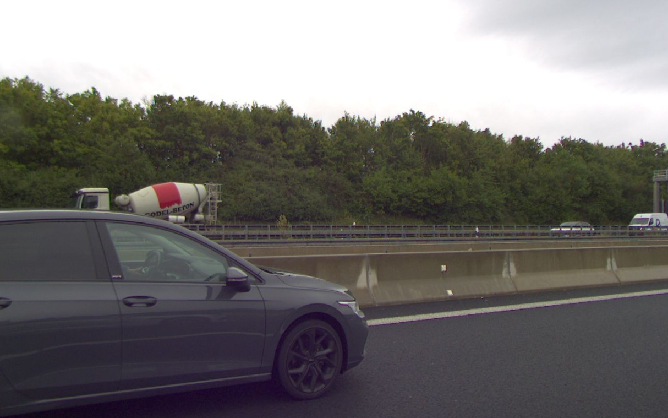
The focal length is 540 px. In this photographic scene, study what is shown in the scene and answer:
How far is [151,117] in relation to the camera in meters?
46.7

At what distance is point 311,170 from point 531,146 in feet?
130

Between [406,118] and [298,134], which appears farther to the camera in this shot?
[406,118]

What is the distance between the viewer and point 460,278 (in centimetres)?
1015

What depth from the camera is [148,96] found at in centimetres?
4978

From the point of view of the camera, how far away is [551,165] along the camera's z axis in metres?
74.7

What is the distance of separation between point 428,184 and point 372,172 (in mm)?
7599

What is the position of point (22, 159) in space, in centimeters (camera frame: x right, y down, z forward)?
(-2419, -367, 3956)

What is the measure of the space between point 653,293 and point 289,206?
40957 millimetres

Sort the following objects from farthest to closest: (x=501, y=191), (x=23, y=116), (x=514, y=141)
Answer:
(x=514, y=141)
(x=501, y=191)
(x=23, y=116)

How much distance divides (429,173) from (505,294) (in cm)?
5244

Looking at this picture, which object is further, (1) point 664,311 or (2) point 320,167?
(2) point 320,167

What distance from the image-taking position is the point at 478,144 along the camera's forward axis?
225 ft

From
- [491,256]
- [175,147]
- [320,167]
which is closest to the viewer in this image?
[491,256]

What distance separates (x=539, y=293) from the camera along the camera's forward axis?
1039 cm

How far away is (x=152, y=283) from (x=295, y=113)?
57676 millimetres

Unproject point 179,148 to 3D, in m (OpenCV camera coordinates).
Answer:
(-16.69, -6.31, 56.91)

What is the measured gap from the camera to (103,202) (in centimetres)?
2882

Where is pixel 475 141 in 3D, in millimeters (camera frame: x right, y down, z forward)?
(16965, -7966, 68799)

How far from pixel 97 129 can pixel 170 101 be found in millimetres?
7005

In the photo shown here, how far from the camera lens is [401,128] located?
62.4 m

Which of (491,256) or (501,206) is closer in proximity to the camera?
(491,256)

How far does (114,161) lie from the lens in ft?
141
